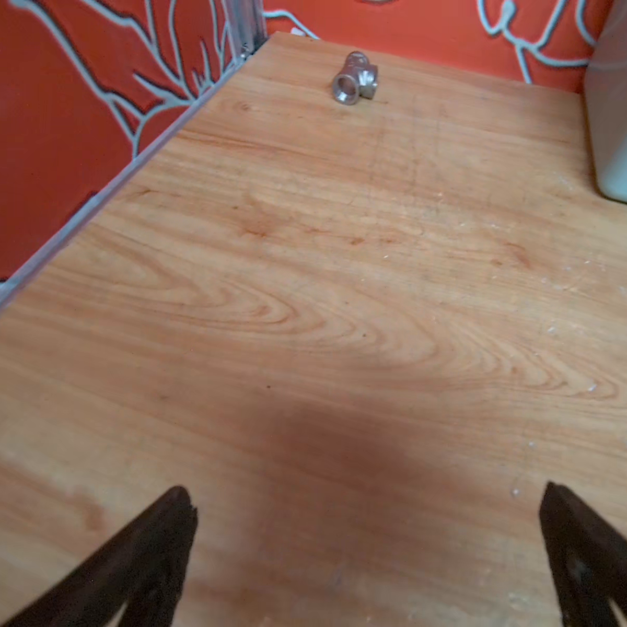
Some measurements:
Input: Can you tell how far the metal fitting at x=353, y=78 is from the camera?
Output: Around 32.2 centimeters.
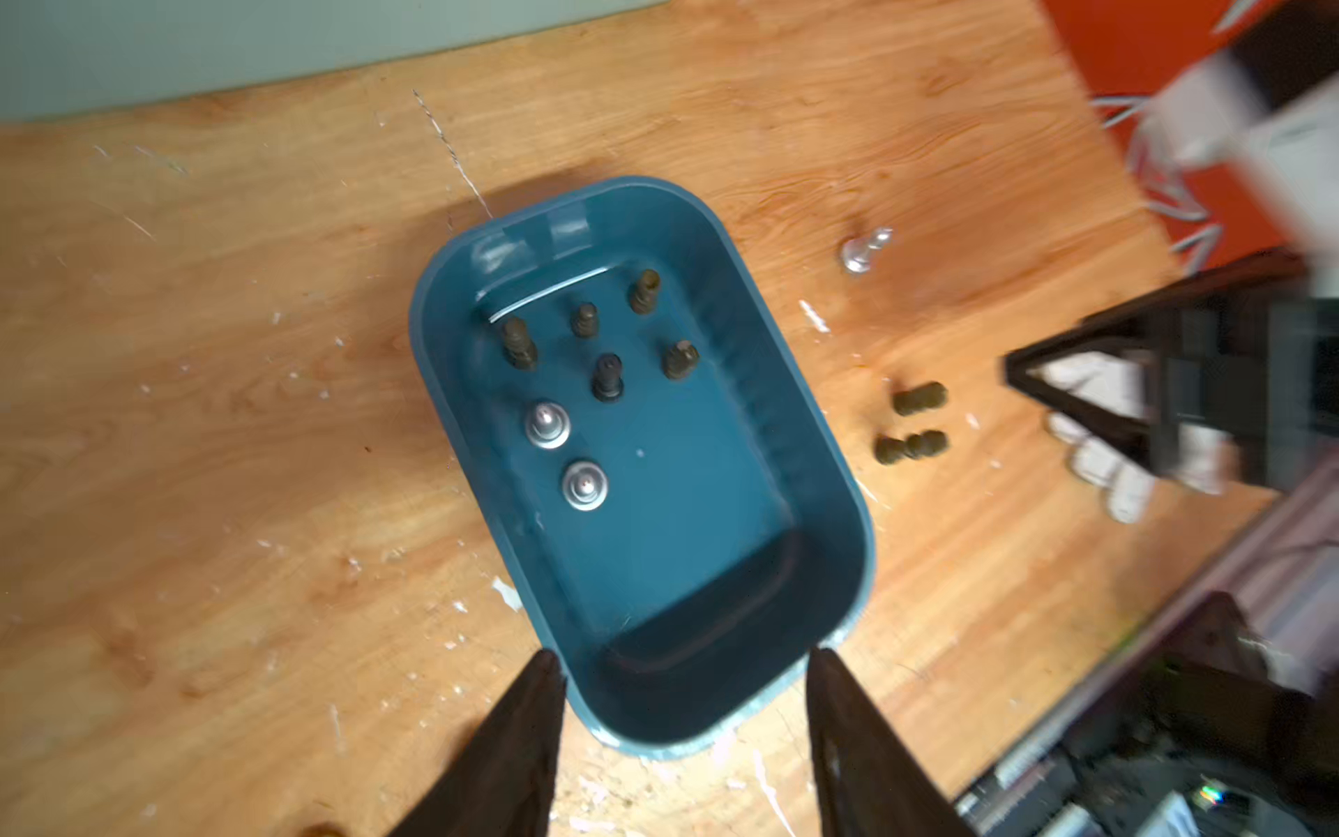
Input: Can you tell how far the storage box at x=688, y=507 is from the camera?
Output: Around 28.6 centimeters.
